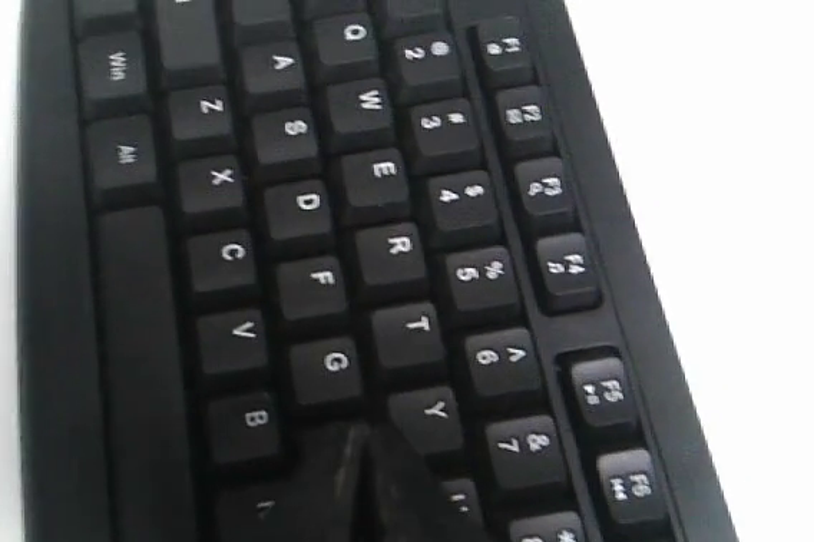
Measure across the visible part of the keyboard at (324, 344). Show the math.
Actual size ~ 14.4 cm
Opposite edges: (20, 344), (671, 344)
Size in the image = 671 - 20 = 651 px
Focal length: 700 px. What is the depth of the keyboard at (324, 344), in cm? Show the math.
Distance = focal length * actual size / size in the image = 700 * 14.4 / 651 = 15.5 cm
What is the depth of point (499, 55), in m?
0.174
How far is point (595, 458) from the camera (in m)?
0.145
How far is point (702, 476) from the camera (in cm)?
14.6
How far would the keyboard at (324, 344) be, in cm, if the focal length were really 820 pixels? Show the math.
Distance = focal length * actual size / size in the image = 820 * 14.4 / 651 = 18.1 cm
